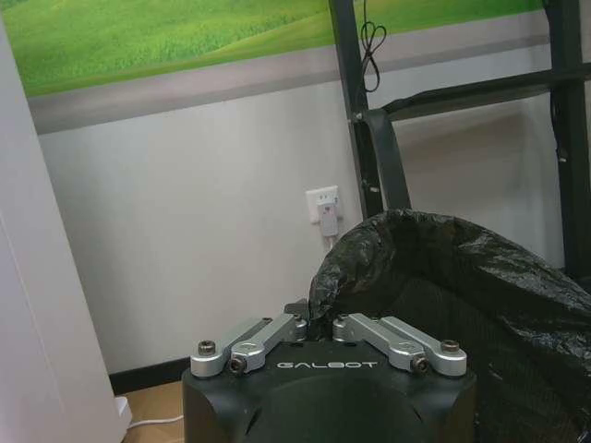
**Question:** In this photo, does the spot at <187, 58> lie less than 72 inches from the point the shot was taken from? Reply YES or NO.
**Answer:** YES

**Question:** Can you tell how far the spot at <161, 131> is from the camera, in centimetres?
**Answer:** Maybe 87 centimetres.

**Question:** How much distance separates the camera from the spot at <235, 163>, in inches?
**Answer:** The depth is 36 inches.

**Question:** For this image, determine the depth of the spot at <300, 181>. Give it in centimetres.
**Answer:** About 93 centimetres from the camera.

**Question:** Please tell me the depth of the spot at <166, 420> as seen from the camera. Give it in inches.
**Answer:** I'd say 32 inches.

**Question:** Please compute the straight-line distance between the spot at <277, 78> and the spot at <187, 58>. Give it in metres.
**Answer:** I get 0.22 metres.

